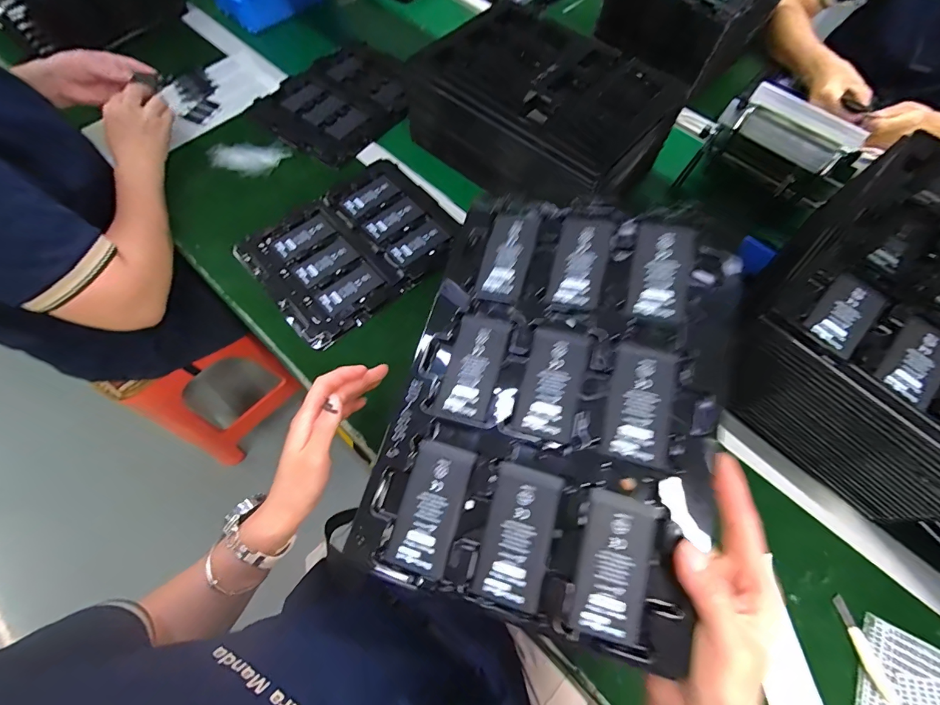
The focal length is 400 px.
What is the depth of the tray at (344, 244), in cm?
58.5
